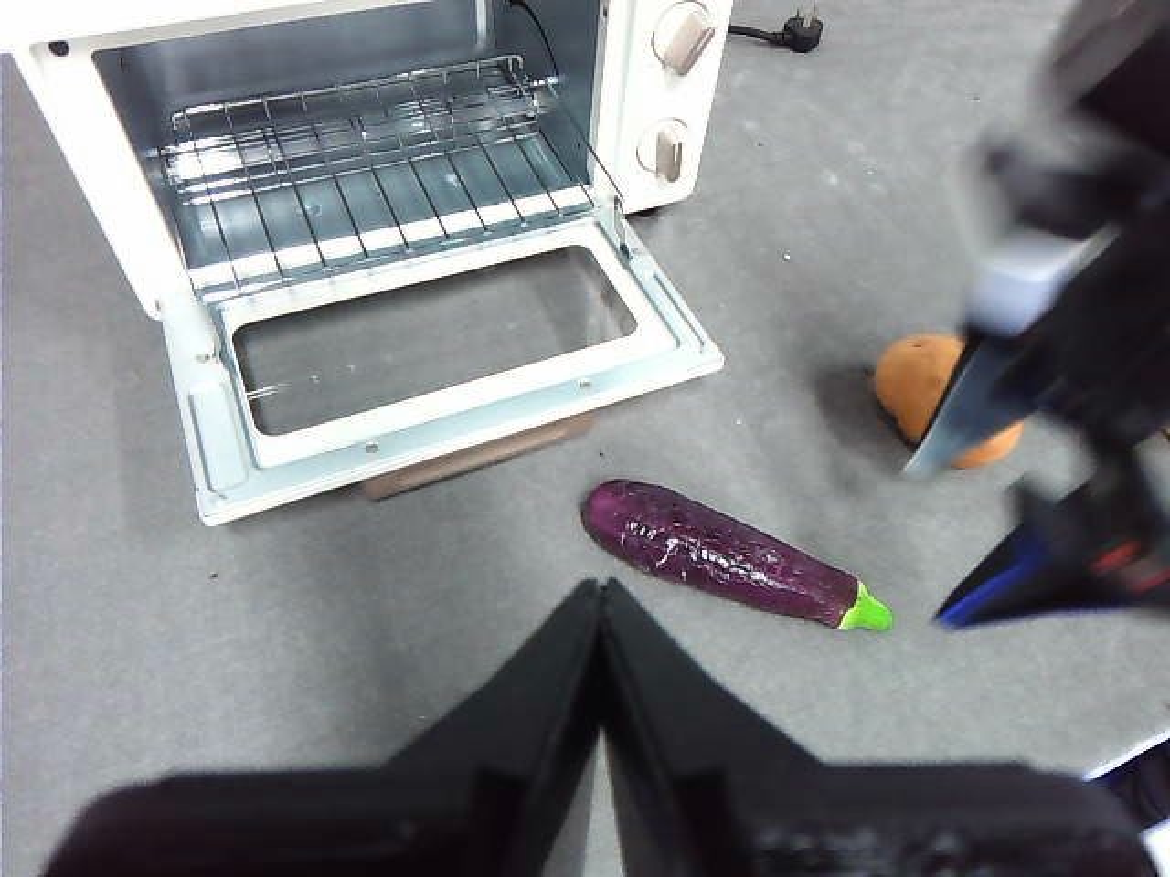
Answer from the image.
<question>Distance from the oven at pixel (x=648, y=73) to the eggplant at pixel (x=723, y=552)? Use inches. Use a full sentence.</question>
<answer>The actual distance between the eggplant at pixel (x=723, y=552) and the oven at pixel (x=648, y=73) is close to 11.2 in.</answer>
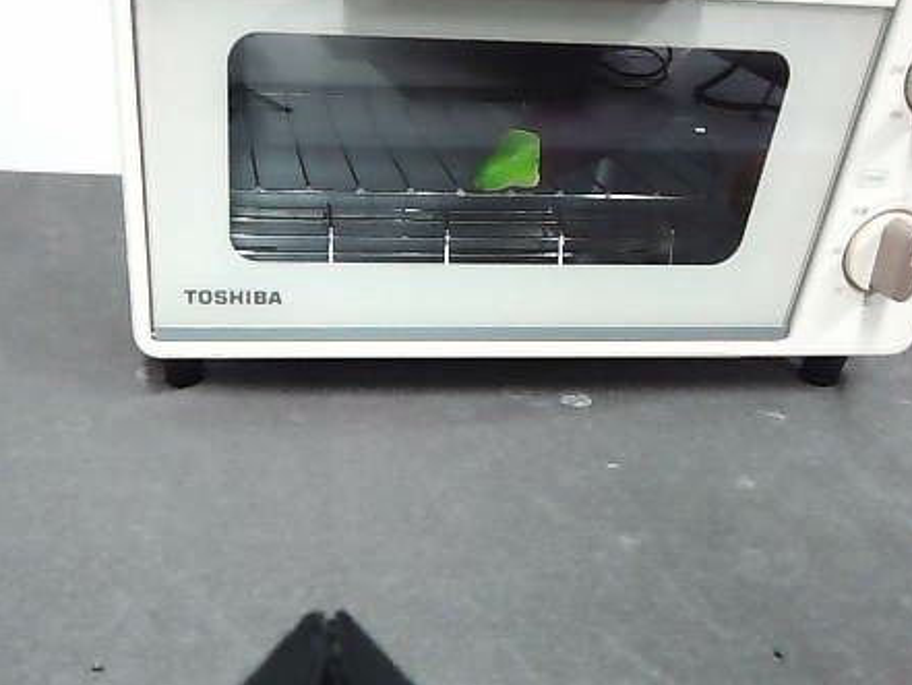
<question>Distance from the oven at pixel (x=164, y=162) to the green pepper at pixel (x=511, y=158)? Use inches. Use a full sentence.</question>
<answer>The actual distance between the green pepper at pixel (x=511, y=158) and the oven at pixel (x=164, y=162) is close to 5.5 in.</answer>
